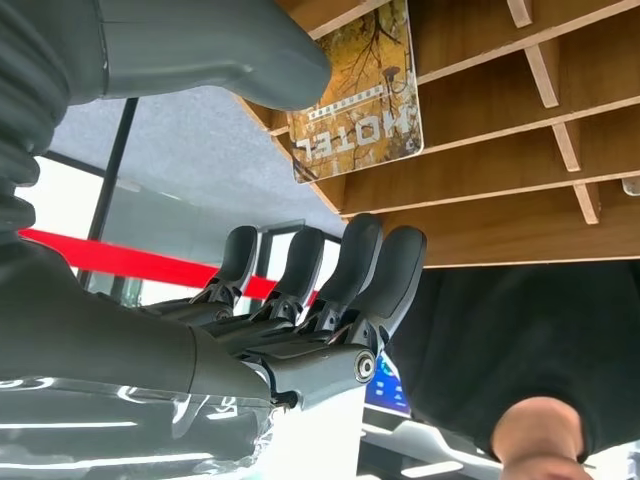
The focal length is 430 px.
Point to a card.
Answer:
(362,94)

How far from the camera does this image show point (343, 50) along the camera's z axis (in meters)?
0.129

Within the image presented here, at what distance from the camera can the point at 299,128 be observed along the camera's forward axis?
5.54 inches

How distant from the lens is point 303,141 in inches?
5.53

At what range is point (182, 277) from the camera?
26.08 inches
